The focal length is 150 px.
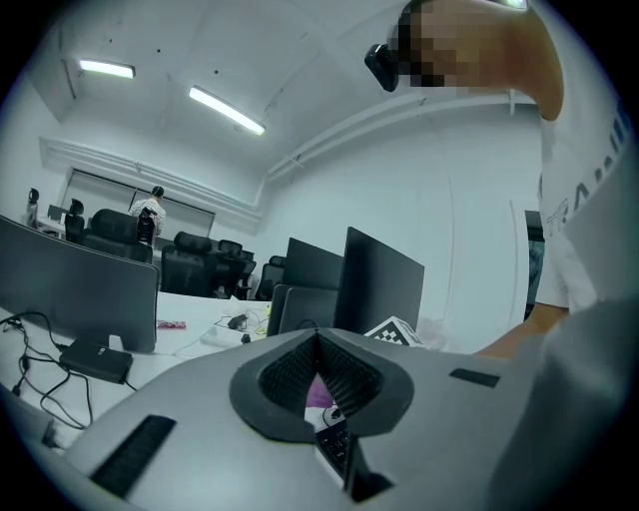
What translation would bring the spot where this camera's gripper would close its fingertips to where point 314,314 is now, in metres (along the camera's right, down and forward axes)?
(-0.022, 0.201, 0.503)

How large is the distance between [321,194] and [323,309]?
78.49 inches

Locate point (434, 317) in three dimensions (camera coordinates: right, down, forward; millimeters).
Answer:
(917, 492, 955)

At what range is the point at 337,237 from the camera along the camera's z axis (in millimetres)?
1845

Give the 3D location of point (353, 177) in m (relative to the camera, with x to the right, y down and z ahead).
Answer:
(0.489, -1.043, 1.859)

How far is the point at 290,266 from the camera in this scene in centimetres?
68.7

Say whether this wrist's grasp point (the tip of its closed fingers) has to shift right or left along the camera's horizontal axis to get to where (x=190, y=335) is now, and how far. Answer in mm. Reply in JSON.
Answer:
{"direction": "left", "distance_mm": 491}

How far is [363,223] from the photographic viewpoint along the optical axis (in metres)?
1.620

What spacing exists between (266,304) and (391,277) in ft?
3.004

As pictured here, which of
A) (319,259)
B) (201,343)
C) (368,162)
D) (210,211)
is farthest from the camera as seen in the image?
(210,211)

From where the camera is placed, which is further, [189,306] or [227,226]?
[227,226]

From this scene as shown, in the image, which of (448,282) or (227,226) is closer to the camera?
(448,282)

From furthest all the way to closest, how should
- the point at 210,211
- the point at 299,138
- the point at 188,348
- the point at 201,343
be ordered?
the point at 210,211 → the point at 299,138 → the point at 201,343 → the point at 188,348

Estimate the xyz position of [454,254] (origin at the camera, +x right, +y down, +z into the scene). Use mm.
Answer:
(1074, -8, 942)

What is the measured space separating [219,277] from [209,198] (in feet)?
6.419

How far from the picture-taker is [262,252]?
3247 mm

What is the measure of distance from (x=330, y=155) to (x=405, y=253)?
209.4cm

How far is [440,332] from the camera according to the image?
2.345 ft

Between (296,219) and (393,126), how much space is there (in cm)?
206.3

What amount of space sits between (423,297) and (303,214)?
2.072m

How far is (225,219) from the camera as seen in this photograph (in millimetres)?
3041

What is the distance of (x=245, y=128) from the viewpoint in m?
2.160

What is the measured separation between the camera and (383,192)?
1509mm

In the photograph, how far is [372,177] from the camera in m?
1.645

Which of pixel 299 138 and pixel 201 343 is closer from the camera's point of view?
pixel 201 343

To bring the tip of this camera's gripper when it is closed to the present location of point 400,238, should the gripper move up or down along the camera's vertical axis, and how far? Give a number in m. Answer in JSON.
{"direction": "up", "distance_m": 0.212}

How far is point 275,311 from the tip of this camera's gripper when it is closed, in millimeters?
495
